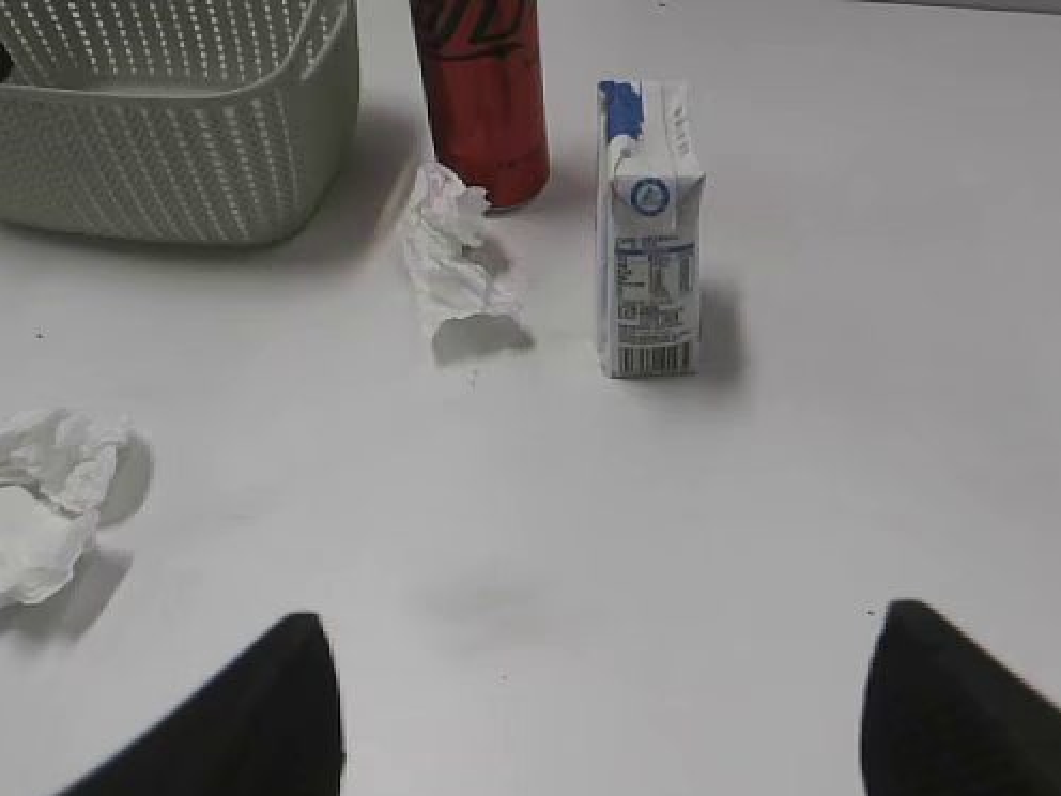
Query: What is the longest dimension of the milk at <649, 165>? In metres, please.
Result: Best guess, 0.118 metres.
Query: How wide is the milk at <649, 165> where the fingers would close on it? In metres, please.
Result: Roughly 0.038 metres.
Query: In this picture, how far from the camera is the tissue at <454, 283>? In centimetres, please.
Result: I'd estimate 46.2 centimetres.
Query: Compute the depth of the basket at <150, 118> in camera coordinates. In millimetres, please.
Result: 432 millimetres from the camera.
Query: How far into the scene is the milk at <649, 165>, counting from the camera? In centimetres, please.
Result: It's about 38.4 centimetres away.
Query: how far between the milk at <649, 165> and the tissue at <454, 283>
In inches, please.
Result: My estimate is 4.6 inches.
